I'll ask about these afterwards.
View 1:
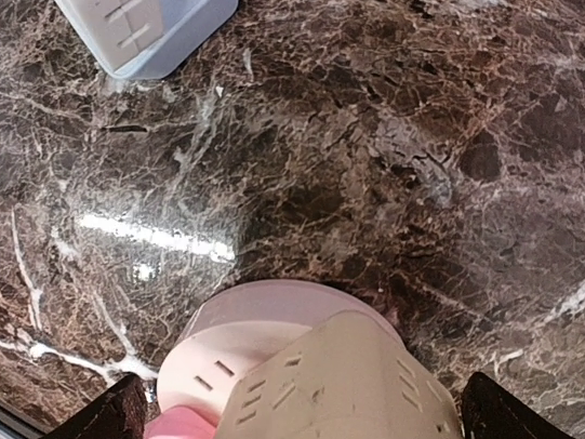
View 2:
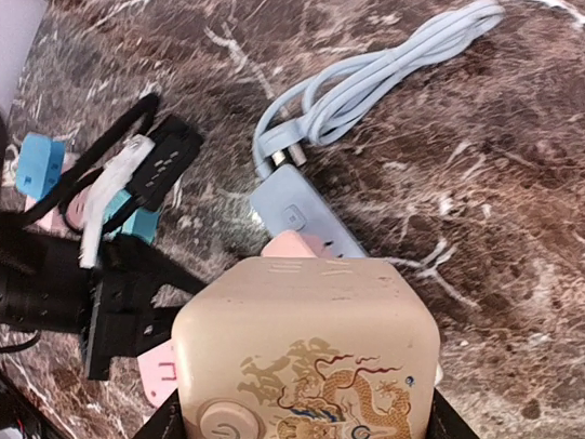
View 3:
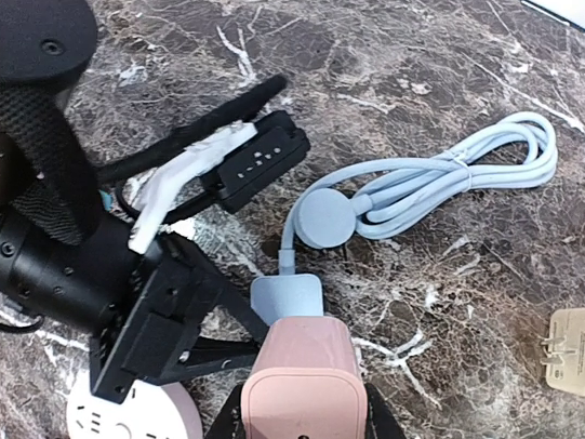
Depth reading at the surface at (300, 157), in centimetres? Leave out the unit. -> 17.2
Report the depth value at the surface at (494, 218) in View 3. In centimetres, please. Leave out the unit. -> 24.4
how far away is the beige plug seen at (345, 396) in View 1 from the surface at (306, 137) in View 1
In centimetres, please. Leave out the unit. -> 8.0
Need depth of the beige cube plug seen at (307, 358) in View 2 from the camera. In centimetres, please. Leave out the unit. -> 6.7
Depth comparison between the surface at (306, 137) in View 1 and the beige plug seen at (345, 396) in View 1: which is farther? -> surface at (306, 137) in View 1
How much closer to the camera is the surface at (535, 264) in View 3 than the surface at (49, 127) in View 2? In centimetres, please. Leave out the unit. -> 22.0
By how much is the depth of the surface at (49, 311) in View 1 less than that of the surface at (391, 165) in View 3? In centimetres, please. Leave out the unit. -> 6.1
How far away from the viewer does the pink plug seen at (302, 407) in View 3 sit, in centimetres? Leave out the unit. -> 7.3
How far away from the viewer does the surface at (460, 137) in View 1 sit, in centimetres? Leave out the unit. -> 11.1
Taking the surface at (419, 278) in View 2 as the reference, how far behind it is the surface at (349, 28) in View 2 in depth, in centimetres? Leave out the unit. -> 3.9
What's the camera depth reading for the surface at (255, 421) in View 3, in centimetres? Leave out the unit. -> 7.4
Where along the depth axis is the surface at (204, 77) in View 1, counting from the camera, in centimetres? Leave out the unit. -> 11.7
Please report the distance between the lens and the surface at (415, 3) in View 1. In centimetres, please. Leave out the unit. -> 10.0
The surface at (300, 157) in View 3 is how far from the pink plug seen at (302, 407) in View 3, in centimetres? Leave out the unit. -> 12.1
